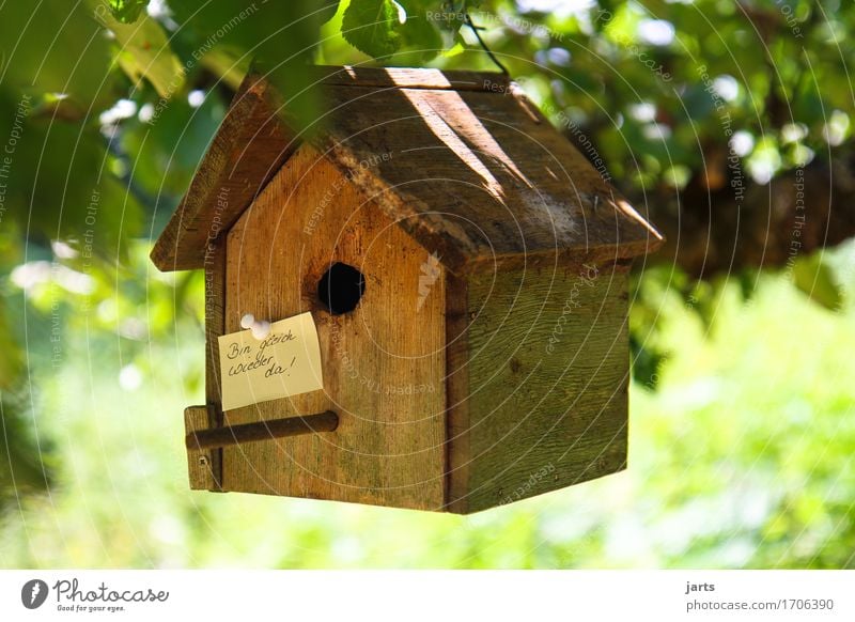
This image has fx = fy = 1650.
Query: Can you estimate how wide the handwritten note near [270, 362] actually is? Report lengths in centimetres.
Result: I'd estimate 6.6 cm.
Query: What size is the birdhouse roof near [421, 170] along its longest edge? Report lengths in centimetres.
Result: 27.3 cm, roughly.
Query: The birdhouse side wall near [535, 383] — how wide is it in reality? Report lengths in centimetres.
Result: I'd put it at 15.2 cm.
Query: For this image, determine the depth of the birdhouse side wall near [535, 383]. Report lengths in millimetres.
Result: I'd estimate 1030 mm.
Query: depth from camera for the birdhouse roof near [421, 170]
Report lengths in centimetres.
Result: Roughly 97.1 cm.
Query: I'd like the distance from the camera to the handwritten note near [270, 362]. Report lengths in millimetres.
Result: It's roughly 1055 mm from the lens.
